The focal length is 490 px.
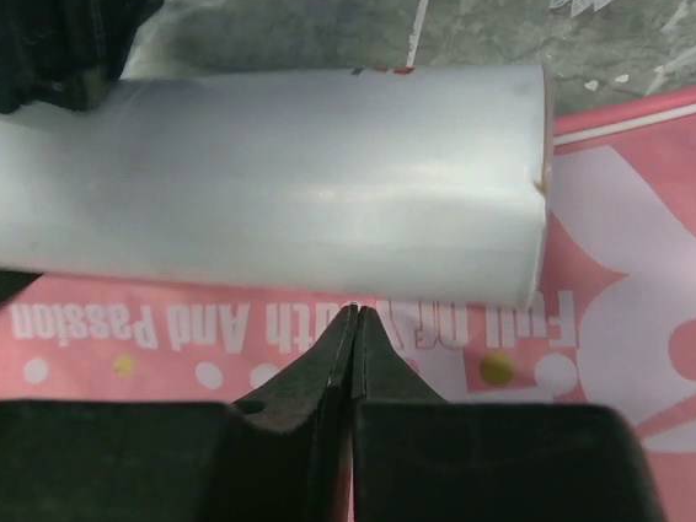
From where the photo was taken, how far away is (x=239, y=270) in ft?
0.477

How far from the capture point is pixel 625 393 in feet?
0.480

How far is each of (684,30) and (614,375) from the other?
127 mm

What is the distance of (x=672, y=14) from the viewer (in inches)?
6.59

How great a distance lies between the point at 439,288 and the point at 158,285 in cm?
11.6

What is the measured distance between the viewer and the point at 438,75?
13.1 cm

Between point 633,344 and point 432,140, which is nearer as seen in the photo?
point 432,140

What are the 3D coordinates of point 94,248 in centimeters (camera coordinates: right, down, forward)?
(-7.6, -0.4, 14.9)

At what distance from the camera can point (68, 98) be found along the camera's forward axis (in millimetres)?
117

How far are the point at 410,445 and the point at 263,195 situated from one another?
107 mm

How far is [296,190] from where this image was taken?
12.9 centimetres

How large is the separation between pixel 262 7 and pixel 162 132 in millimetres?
97

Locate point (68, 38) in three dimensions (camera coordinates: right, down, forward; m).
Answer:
(-0.064, -0.051, 0.114)

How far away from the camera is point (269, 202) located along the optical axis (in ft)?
0.430

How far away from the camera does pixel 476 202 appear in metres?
0.117

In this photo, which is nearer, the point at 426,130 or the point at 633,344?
the point at 426,130

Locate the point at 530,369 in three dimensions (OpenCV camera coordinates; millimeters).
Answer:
(61, 36, 158)

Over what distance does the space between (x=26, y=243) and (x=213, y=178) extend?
6.8 centimetres

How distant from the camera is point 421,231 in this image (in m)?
0.124

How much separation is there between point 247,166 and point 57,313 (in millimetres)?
126
